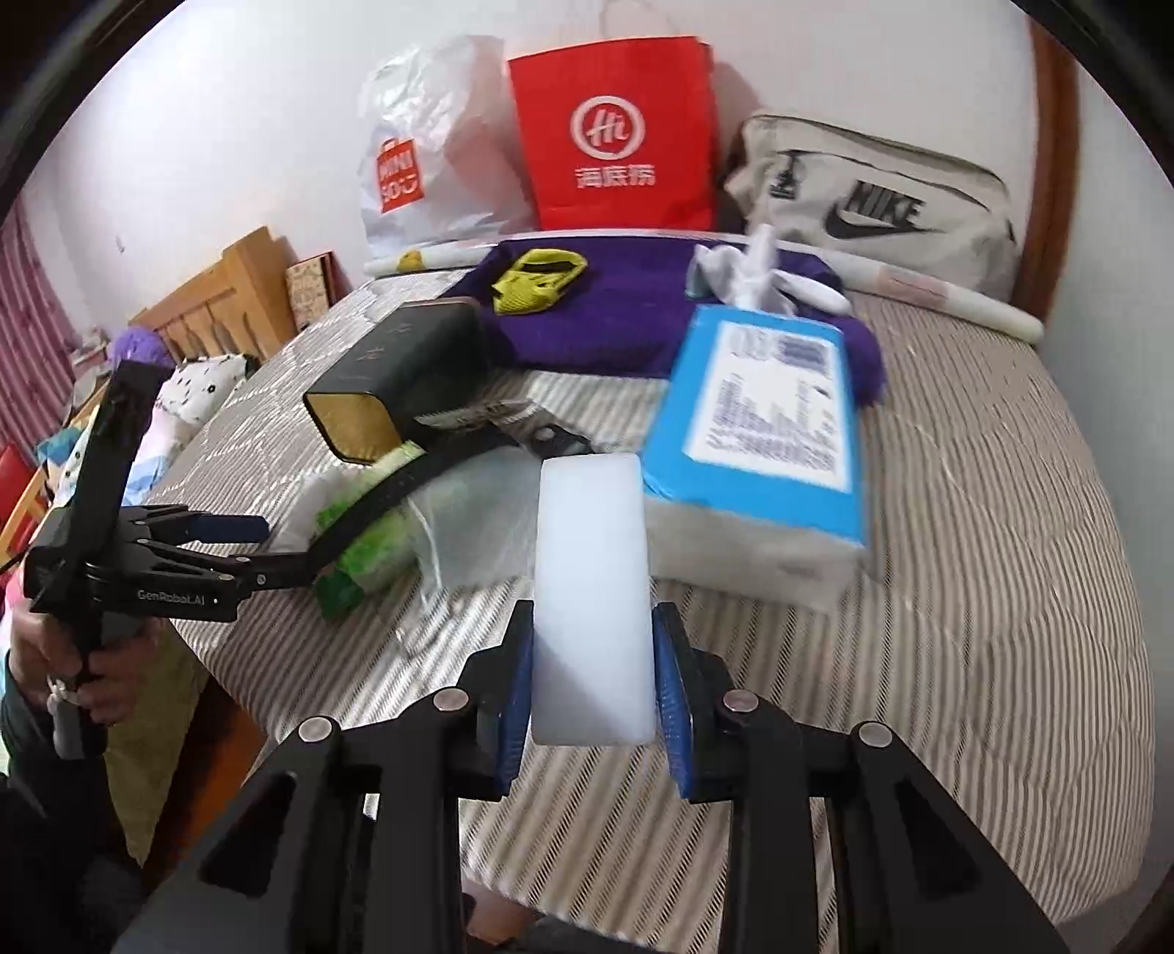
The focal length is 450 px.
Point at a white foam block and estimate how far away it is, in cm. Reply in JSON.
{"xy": [593, 607], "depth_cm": 10.4}
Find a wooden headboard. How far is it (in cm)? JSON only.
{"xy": [234, 306], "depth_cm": 80.4}
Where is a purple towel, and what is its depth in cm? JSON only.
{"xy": [637, 296], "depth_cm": 38.3}
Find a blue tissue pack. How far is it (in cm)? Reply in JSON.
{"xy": [752, 461], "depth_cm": 16.1}
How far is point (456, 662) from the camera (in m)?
0.185
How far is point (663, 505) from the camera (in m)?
0.159
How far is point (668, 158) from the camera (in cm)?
40.3
